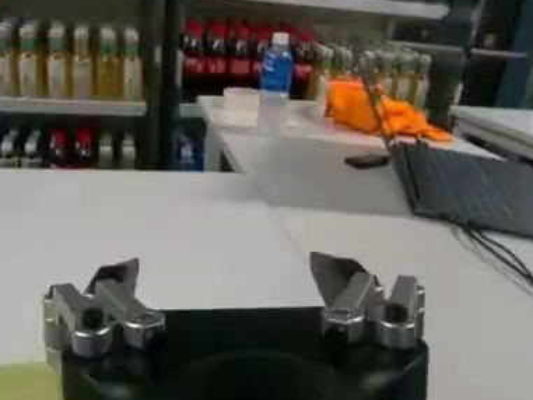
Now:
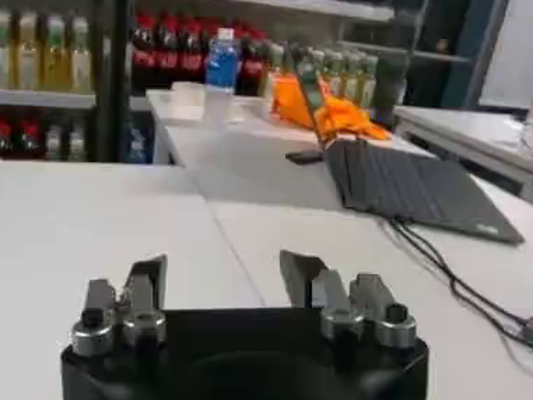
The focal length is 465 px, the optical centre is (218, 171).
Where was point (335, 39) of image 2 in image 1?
[384, 39]
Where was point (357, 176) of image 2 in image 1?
[422, 181]
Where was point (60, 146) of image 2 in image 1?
[112, 153]
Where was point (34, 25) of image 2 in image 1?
[87, 36]
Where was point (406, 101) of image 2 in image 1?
[462, 101]
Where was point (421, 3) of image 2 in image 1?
out of view
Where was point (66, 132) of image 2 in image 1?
[117, 139]
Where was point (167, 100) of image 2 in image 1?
[219, 106]
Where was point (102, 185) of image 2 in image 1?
[166, 192]
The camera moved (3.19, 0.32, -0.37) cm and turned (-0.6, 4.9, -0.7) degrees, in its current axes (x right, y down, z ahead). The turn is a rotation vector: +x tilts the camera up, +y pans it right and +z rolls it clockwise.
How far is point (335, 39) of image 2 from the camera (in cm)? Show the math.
In image 1: (384, 39)
Lens distortion: small
Without the rotation = (384, 39) rotated by (0.6, -4.9, 0.7) degrees = (342, 39)
Shift in x = 342 - 335 = 7 px, too small to triangulate
Depth ≈ 183.8 cm
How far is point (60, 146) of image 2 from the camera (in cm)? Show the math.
In image 1: (112, 153)
Lens distortion: small
Without the rotation = (112, 153) rotated by (0.6, -4.9, 0.7) degrees = (69, 146)
Shift in x = 69 - 60 = 9 px, too small to triangulate
Depth ≈ 142.0 cm
